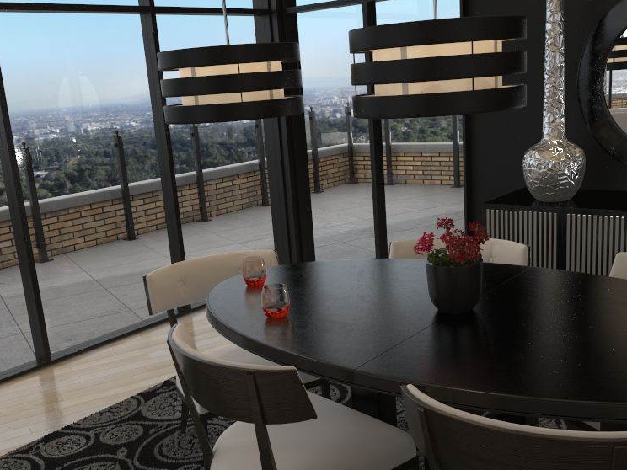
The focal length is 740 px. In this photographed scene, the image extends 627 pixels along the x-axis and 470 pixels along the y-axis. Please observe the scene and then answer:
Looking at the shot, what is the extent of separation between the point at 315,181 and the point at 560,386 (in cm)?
414

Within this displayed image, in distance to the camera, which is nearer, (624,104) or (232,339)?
(232,339)

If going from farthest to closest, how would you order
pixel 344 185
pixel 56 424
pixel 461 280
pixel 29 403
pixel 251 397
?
pixel 344 185 > pixel 29 403 > pixel 56 424 > pixel 461 280 > pixel 251 397

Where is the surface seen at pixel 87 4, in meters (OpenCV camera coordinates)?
(-1.33, -1.35, 4.44)

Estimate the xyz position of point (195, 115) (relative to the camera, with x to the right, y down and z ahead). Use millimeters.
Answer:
(-419, -424, 2682)

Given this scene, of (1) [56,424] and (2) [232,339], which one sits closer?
(2) [232,339]

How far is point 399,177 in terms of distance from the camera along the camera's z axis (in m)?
5.35

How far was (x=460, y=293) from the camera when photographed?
2365 mm

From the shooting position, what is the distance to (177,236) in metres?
5.10

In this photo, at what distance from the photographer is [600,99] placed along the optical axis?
4.36 meters

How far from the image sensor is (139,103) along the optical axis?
4.84 m

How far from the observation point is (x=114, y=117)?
4701mm

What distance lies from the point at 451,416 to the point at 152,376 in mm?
2792

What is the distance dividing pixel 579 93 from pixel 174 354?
10.4 feet

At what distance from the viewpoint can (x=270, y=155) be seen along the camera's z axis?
582 centimetres

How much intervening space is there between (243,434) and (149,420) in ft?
4.12

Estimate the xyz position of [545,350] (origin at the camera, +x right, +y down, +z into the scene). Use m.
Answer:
(0.64, 0.32, 2.05)

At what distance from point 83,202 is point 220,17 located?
170 cm

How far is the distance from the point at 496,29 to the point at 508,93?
18 centimetres

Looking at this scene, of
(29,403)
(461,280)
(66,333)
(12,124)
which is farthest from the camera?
(66,333)

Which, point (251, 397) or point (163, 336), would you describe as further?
point (163, 336)

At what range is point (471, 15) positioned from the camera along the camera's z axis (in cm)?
478

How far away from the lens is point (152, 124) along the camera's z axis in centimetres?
493
